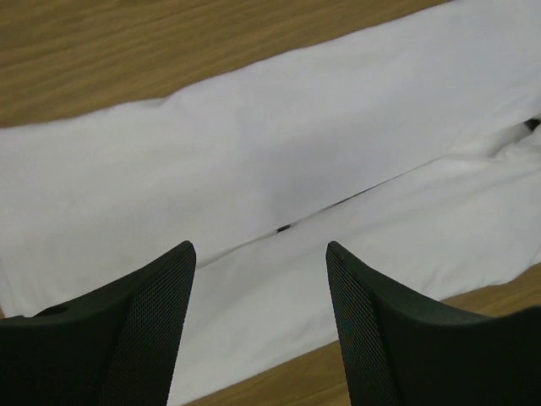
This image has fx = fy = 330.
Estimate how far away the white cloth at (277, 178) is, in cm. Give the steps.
Physical size: about 22.1 cm
Opposite edges: (246, 68), (324, 343)
Size in pixels = sqrt((324 - 246)^2 + (343 - 68)^2) = 286 px
Depth = focal length * physical size / size in pixels = 330 * 22.1 / 286 = 25.5 cm
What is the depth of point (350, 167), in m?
0.26
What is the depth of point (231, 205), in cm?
24.7
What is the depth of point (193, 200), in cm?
24.5
